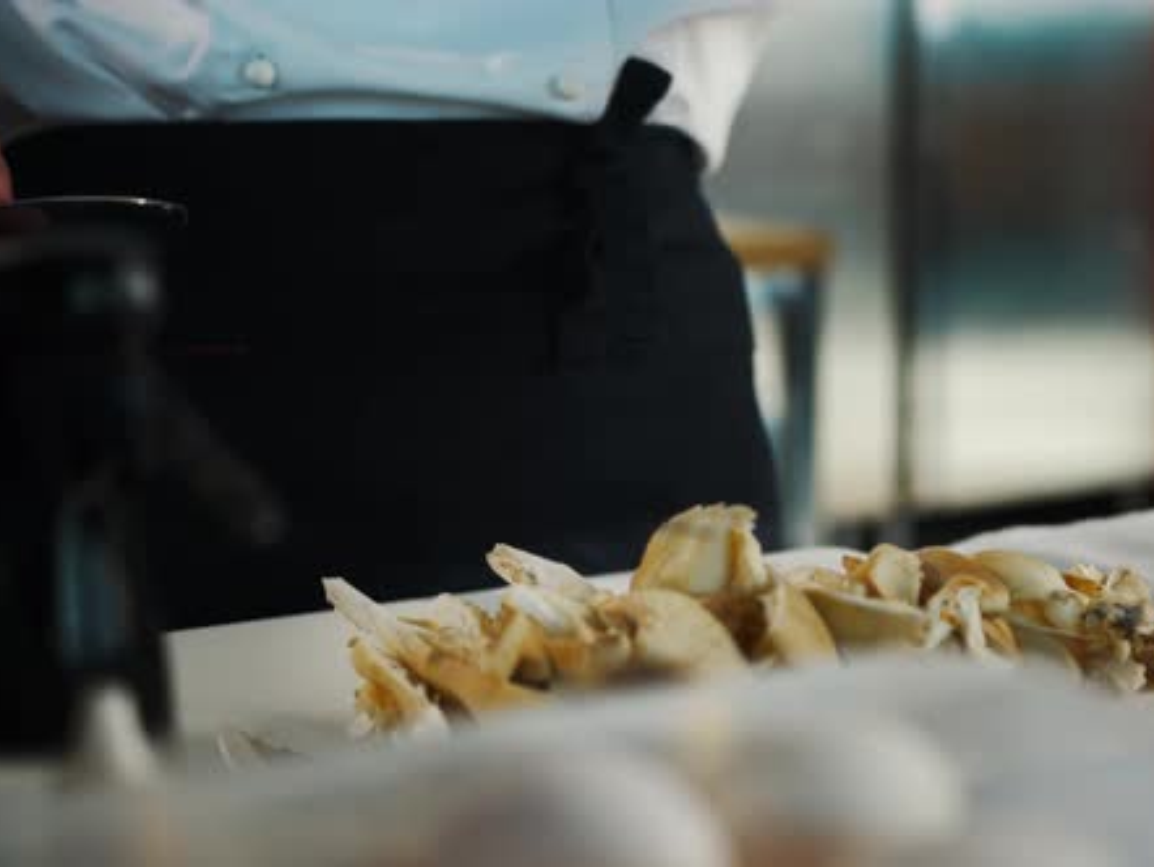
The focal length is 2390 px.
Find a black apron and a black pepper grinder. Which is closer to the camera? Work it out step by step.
Black apron: at (437, 340), depth ≈ 126.3 cm
Black pepper grinder: at (48, 513), depth ≈ 64.4 cm
Comparison: 64.4 < 126.3
Closer to the camera: black pepper grinder
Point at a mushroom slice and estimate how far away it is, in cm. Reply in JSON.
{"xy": [426, 656], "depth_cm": 84.3}
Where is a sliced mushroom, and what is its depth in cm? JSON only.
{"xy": [672, 633], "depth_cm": 82.2}
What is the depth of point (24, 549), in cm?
64.9
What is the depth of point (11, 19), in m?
1.222
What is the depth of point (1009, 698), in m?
0.630
